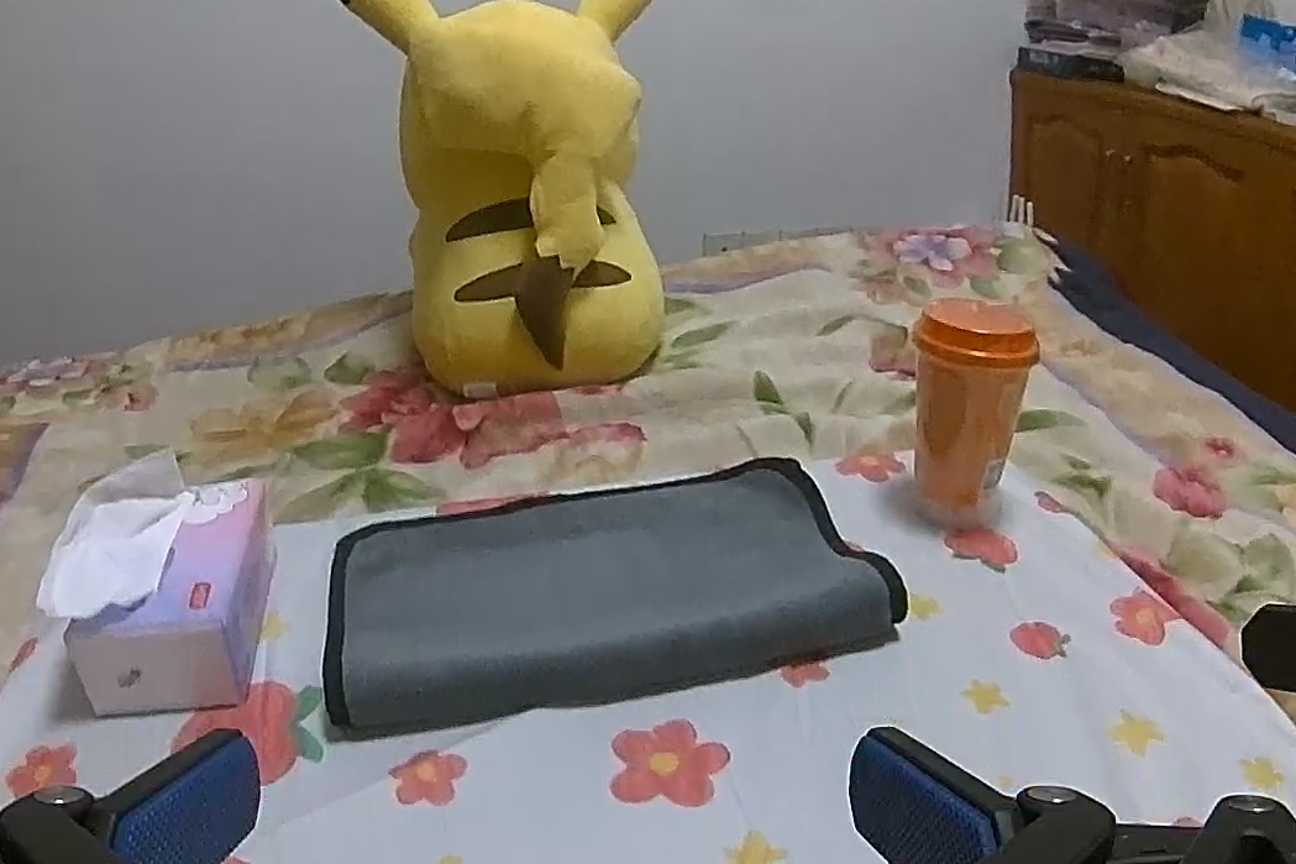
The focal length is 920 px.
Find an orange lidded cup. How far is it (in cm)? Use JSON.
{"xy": [967, 412], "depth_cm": 52.9}
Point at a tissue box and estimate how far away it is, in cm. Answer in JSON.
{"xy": [171, 603], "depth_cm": 44.4}
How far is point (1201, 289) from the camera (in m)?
1.363
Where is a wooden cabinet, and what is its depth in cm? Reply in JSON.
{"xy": [1295, 251], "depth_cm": 110.2}
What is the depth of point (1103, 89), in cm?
147.5
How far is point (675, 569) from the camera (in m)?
0.530
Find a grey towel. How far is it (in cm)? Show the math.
Location: (603, 603)
Edge pixels: (325, 641), (865, 552)
Size in the image = √((865 - 325)² + (641 - 552)²) = 547 px
True size ≈ 31.0 cm
Distance = focal length × true size / size in the image = 920 × 31.0 / 547 = 52.1 cm
